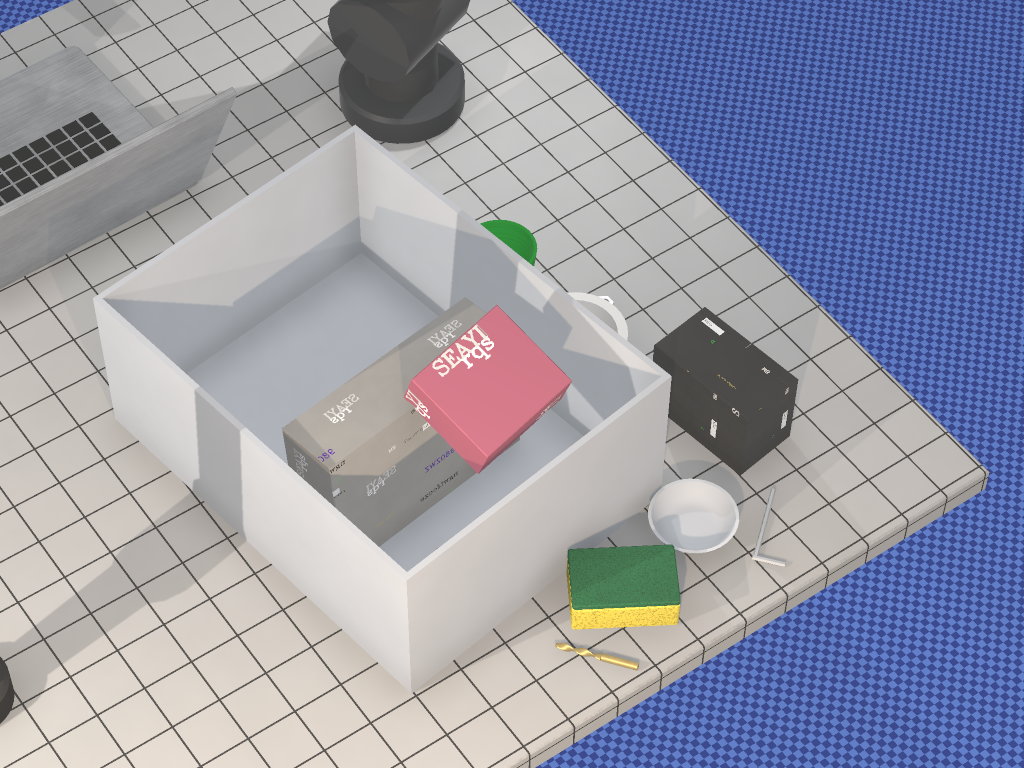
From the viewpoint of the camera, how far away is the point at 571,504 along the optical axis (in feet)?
7.14

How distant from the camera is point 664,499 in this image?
2282mm

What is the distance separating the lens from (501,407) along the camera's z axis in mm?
2141

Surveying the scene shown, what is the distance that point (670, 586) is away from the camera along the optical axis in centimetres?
219.5

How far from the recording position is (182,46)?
2.65 m

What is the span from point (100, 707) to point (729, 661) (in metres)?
1.05

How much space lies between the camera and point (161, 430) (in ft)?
7.45

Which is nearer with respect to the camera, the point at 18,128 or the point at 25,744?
the point at 25,744

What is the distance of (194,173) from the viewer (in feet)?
8.16

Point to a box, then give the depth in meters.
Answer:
[726,390], 2.267 meters

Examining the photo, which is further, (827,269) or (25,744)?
(827,269)

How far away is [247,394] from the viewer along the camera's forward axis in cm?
236.3

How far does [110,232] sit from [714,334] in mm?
604

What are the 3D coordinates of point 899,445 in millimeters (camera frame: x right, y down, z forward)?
(350, 56, 2336)

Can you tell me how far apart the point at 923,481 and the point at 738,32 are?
4.861 feet

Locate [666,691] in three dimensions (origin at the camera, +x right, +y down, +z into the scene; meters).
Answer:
(0.179, 0.357, 2.996)

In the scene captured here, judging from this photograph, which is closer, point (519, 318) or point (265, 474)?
point (265, 474)

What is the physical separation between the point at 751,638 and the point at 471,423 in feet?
3.28
